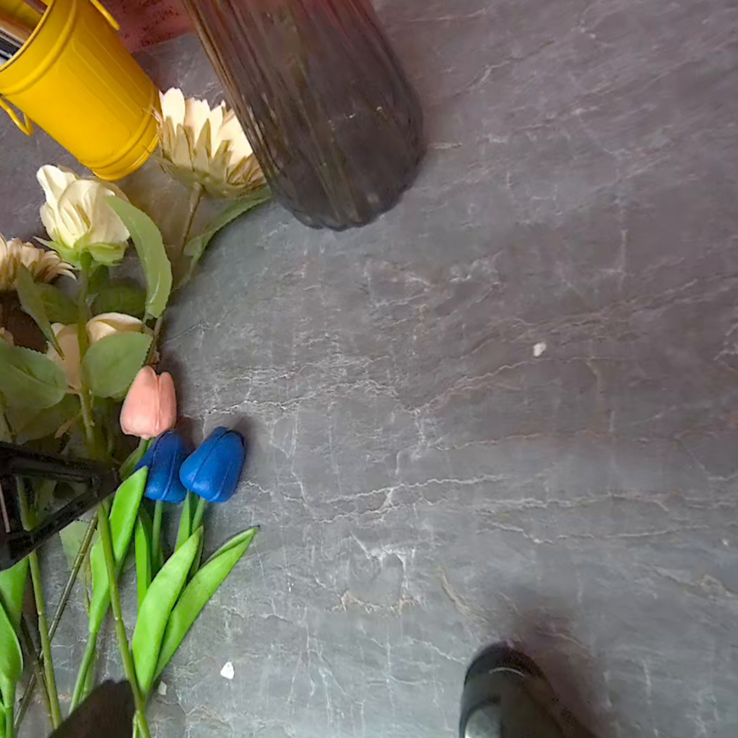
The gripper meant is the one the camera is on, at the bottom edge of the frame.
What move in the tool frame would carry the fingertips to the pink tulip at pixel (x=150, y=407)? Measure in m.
The TCP reaches the pink tulip at pixel (x=150, y=407) after a tool-frame translation of 0.108 metres to the left, 0.055 metres down and 0.243 metres forward.

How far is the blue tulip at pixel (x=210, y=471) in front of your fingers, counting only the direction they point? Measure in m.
0.196 metres or so.

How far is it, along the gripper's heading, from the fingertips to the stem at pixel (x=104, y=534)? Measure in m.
About 0.192 metres.

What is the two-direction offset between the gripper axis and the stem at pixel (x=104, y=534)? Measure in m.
The alignment correction needed for the stem at pixel (x=104, y=534) in the gripper frame is 0.130 metres to the left and 0.113 metres down.

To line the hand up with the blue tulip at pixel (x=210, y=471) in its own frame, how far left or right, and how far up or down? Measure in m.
The in-plane displacement from the gripper axis to the blue tulip at pixel (x=210, y=471) amounts to 0.061 metres to the left and 0.072 metres down.

